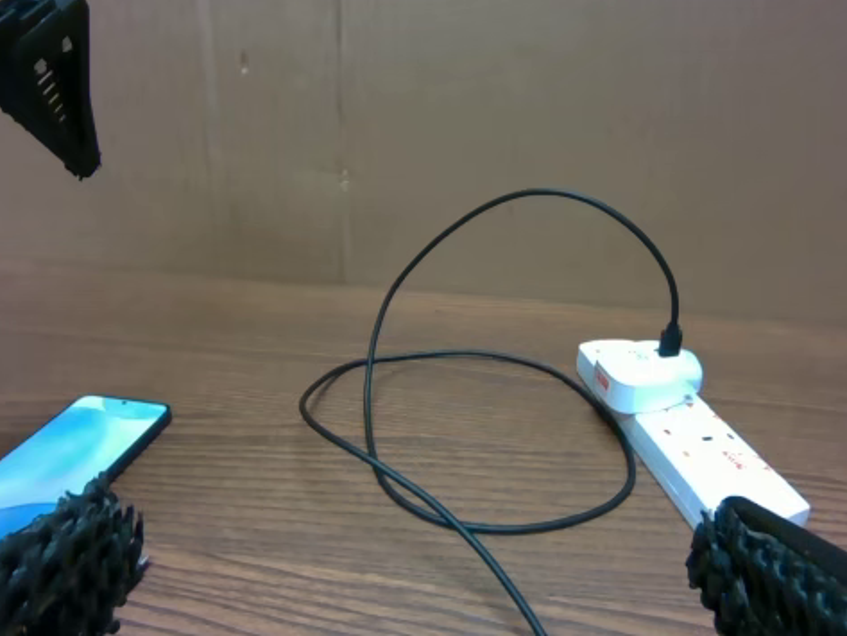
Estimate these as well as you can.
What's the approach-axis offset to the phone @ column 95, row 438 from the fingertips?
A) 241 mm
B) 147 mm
A
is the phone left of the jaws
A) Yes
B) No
A
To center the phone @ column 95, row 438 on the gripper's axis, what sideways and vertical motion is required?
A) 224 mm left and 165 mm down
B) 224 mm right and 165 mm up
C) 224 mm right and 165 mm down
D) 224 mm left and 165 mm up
A
